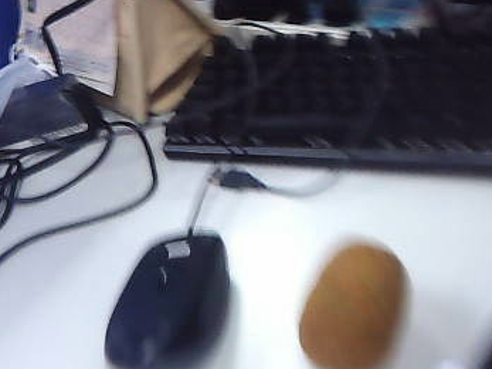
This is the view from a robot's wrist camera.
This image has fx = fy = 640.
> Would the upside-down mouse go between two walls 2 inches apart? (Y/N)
N
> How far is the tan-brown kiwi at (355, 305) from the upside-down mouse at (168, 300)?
4.2 inches
